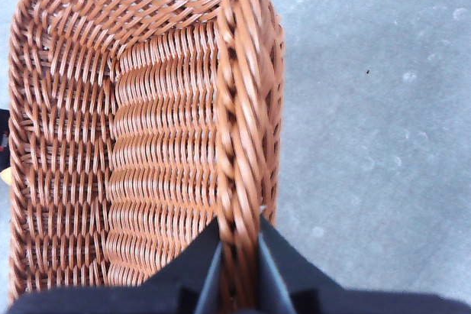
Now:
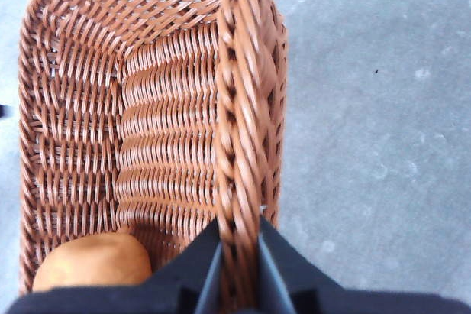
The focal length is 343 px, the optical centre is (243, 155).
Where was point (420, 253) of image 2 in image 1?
[401, 239]
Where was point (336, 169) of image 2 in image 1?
[327, 161]
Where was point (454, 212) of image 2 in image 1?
[433, 203]
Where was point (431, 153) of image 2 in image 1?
[414, 149]
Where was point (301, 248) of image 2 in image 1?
[293, 233]
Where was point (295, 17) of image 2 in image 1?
[294, 16]
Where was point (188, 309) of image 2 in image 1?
on the gripper
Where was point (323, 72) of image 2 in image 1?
[318, 69]
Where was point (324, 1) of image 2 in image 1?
[321, 3]
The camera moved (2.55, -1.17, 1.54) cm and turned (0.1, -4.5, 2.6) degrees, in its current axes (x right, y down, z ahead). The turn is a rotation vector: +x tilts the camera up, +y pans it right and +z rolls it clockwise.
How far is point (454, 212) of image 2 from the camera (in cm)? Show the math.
In image 1: (433, 203)
Lens distortion: small
Without the rotation = (433, 203) rotated by (-0.1, 4.5, -2.6) degrees = (472, 196)
Shift in x = 472 − 454 = 18 px
Pixels from centre = 472 − 243 = 229 px
Depth = (focal length × move right − pixels from centre × move ahead) / shift = (343 × 2.55 − 229 × 1.54) / 18 = (874.65 − 352.66) / 18 = 521.99 / 18 = 29.0 cm
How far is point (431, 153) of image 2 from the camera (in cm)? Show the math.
In image 1: (414, 149)
Lens distortion: small
Without the rotation = (414, 149) rotated by (-0.1, 4.5, -2.6) degrees = (449, 141)
Shift in x = 449 − 431 = 18 px
Pixels from centre = 449 − 243 = 206 px
Depth = (focal length × move right − pixels from centre × move ahead) / shift = (343 × 2.55 − 206 × 1.54) / 18 = (874.65 − 317.24) / 18 = 557.41 / 18 = 31.0 cm
